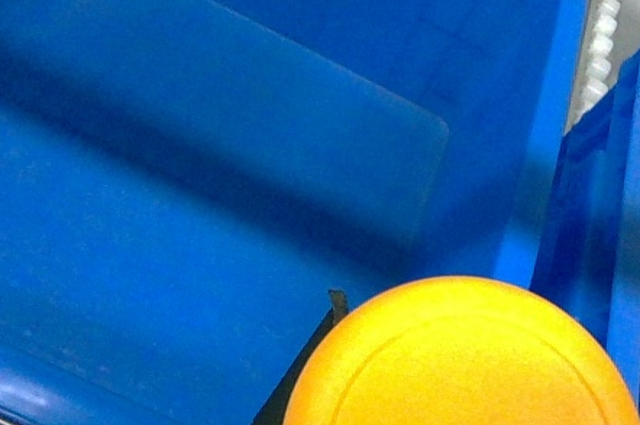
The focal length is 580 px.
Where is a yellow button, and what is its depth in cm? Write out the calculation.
Position in the image: (465, 406)
Edge pixels: (288, 403), (633, 403)
Size in the image = 633 - 288 = 345 px
True size ≈ 3.8 cm
Depth = focal length × true size / size in the image = 580 × 3.8 / 345 = 6.4 cm
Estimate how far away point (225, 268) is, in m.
0.355
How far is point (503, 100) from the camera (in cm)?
34.4
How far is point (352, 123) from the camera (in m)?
0.432
